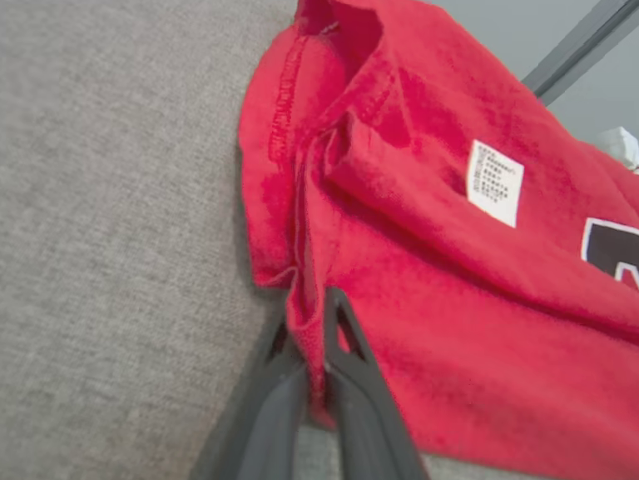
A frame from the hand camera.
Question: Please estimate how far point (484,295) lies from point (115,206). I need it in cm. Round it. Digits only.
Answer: 11

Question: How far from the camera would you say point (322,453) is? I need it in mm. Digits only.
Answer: 94

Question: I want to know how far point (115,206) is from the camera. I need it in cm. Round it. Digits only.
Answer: 10

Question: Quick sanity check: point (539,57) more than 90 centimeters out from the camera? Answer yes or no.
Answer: no

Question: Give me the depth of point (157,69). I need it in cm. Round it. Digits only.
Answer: 14

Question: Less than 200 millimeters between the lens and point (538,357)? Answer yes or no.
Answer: yes

